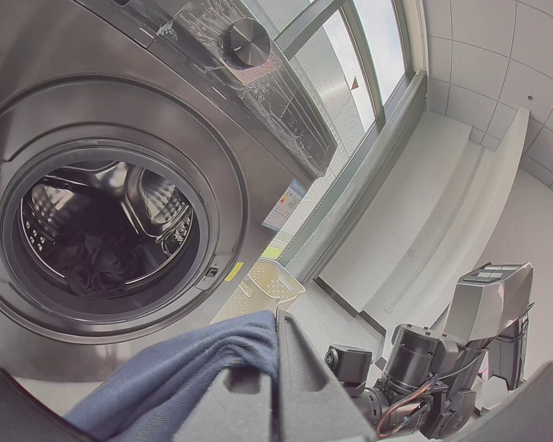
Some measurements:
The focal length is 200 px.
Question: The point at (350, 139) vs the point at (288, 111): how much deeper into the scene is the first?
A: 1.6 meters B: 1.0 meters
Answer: A: 1.6 meters

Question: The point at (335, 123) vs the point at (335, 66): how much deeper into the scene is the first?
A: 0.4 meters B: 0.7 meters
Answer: A: 0.4 meters

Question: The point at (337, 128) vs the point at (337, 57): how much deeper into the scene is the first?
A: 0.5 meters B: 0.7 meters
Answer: A: 0.5 meters

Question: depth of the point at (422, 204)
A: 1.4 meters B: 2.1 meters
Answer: B: 2.1 meters

